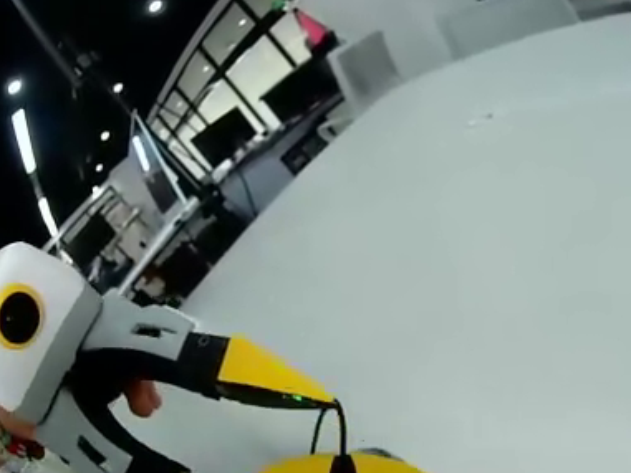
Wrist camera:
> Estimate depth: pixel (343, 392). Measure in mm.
199 mm.
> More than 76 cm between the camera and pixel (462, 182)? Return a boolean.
False
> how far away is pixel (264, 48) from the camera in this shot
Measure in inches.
134.2 in.
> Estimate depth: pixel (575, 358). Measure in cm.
12.0 cm.
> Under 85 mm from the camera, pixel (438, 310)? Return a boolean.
False
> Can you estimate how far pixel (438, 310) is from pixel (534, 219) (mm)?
97 mm.
